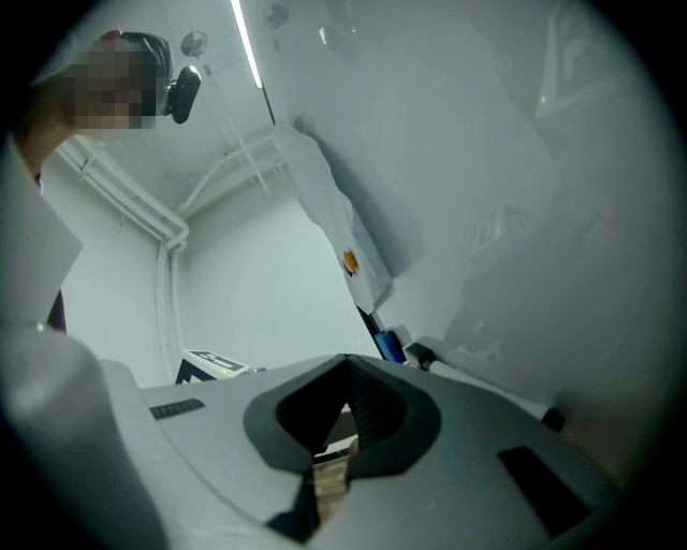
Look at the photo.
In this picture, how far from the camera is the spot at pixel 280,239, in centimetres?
roughly 165.8 cm

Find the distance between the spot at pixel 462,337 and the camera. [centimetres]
roughly 6.6 cm

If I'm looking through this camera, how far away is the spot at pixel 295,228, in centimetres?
roughly 169.5 cm

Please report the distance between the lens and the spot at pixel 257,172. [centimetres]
roughly 146.6 cm

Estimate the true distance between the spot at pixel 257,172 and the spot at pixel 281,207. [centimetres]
roughly 49.5 cm

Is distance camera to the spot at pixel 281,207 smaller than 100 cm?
no

